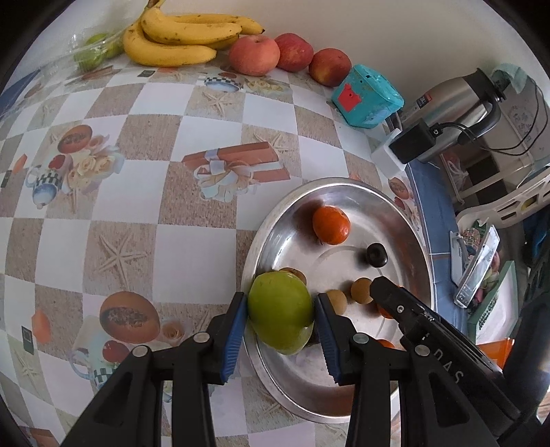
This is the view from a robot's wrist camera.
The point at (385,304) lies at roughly 5.3 in from the camera.
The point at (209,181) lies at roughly 6.9 in from the camera.
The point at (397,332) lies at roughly 8.2 in from the camera.
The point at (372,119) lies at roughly 10.2 in from the camera.
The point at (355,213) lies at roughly 8.6 in from the camera.
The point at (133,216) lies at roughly 5.6 in from the camera.
